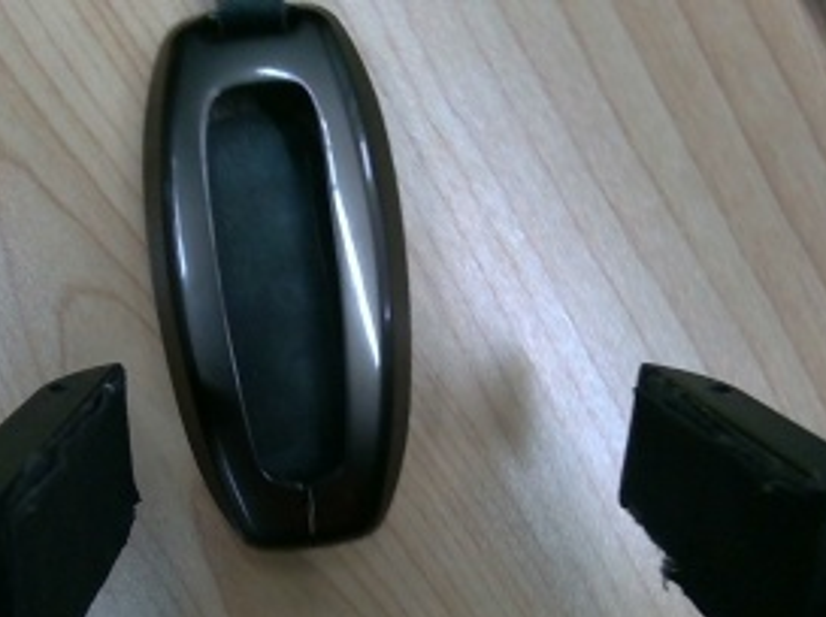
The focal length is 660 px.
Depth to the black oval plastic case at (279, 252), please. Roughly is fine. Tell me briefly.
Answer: 11 cm, roughly.
